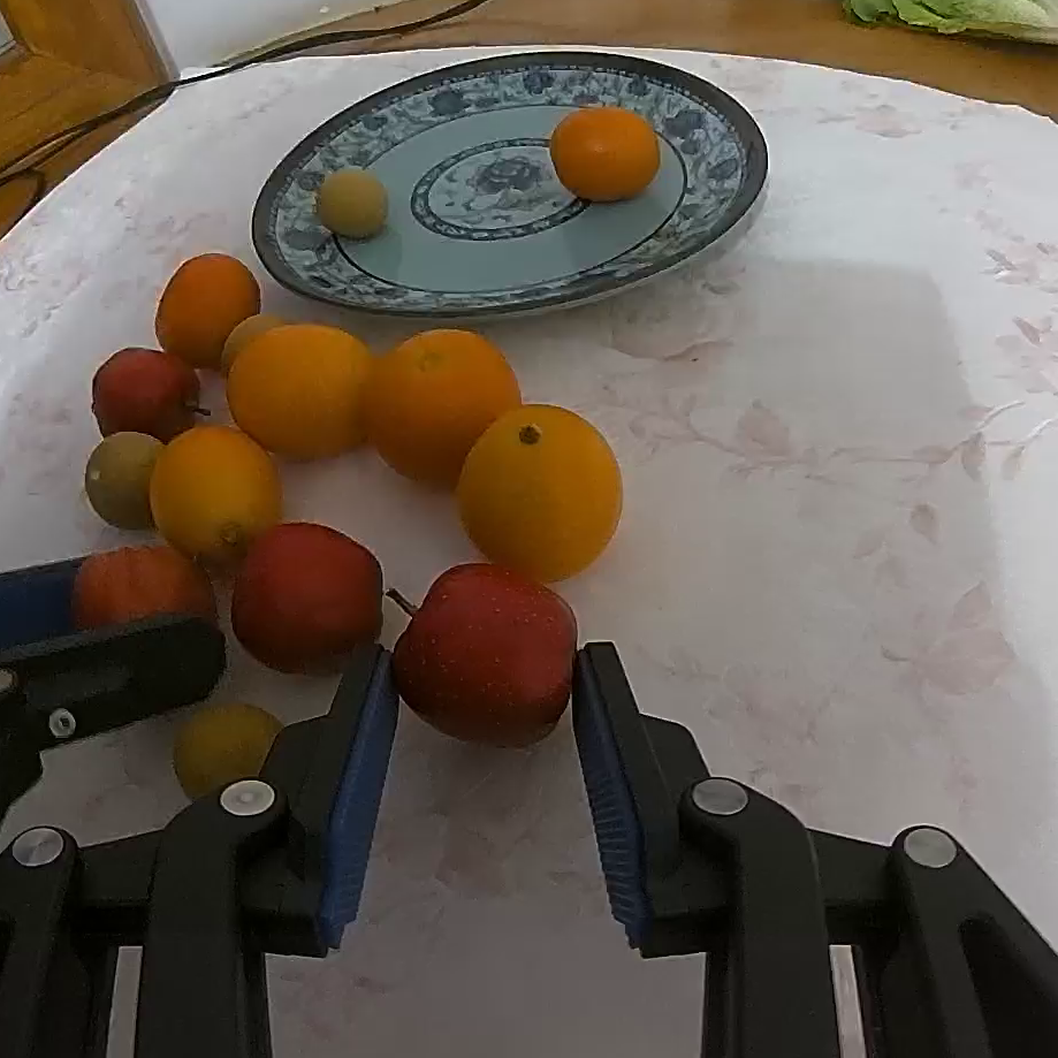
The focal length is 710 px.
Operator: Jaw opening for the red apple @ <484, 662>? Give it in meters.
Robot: 0.029 meters
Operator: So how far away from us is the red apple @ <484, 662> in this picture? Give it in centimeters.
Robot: 10.7 centimeters
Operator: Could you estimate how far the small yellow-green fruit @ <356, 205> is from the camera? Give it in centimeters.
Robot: 21.5 centimeters
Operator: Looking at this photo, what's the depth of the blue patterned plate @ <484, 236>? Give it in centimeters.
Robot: 21.5 centimeters
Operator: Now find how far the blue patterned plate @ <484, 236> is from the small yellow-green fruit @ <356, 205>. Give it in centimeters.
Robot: 4.3 centimeters
